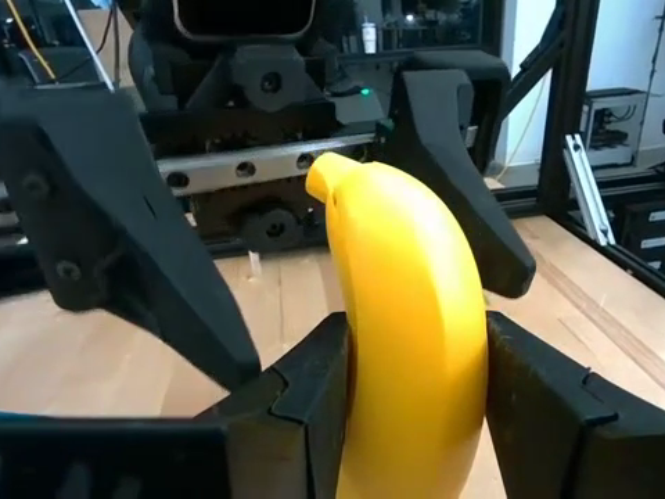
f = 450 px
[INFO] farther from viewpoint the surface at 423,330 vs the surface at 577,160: surface at 577,160
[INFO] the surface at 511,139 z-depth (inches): 123.6
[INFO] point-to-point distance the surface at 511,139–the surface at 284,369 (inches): 135.1
